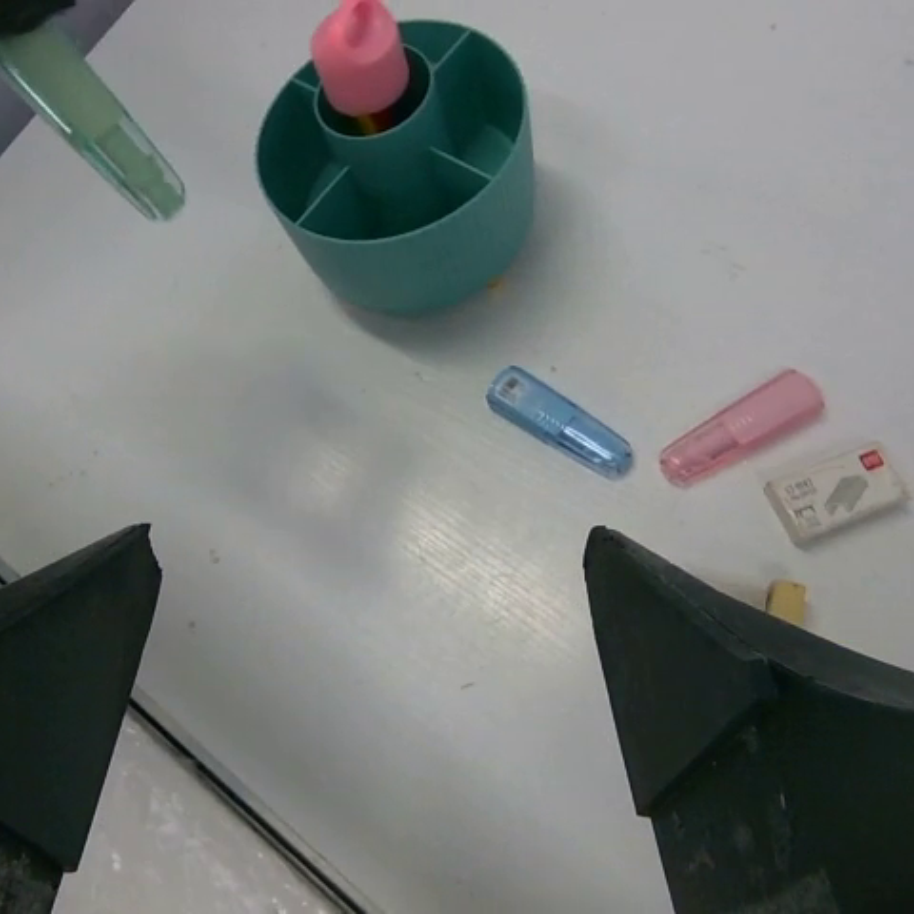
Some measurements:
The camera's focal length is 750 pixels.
At full length, the pink-capped cylinder at 789,400 measures close to 8.7 cm.
Comparing the teal container with the pink glue stick at 357,42, the object at greater depth is the teal container.
The span of the pink-capped cylinder at 789,400 from edge to edge is 2.6 cm.
Along the camera's viewing axis, the pink-capped cylinder at 789,400 is 37.4 cm out.
